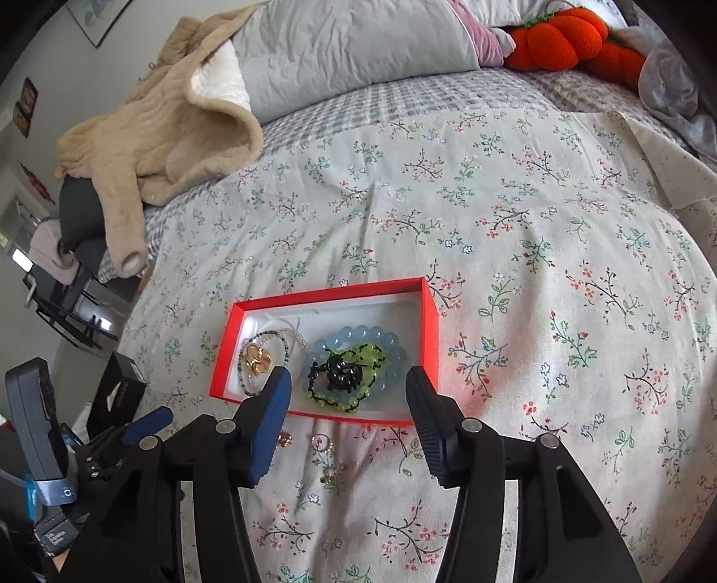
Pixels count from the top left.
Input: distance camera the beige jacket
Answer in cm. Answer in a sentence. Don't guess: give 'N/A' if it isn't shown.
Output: It's 66.6 centimeters away.
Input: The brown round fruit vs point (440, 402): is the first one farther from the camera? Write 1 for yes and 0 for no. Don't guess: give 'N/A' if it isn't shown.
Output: N/A
